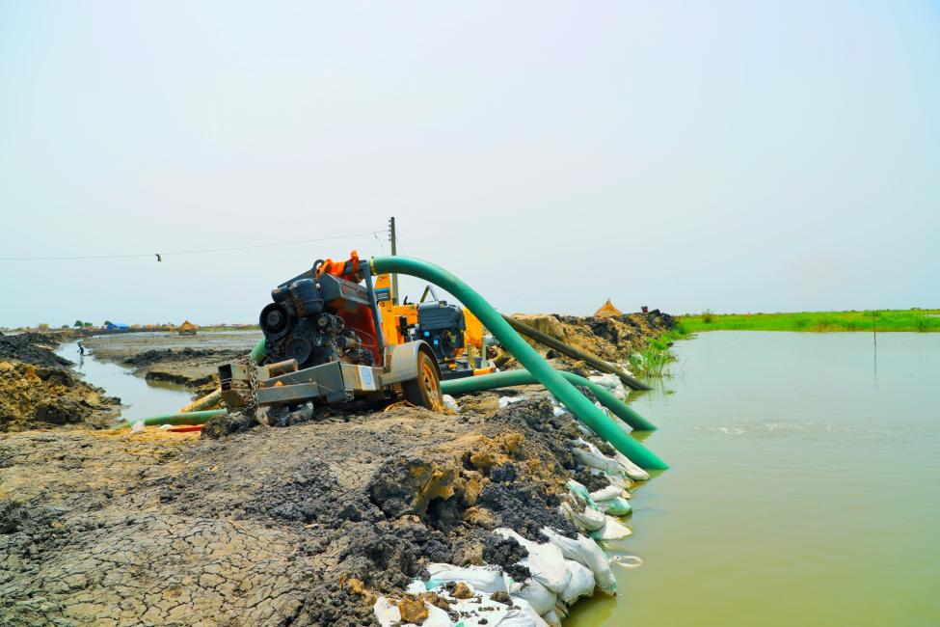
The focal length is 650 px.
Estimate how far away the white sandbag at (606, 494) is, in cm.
597.7
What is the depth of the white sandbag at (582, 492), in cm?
545.3
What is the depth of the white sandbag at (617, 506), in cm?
588.7
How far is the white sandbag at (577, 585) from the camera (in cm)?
391.2
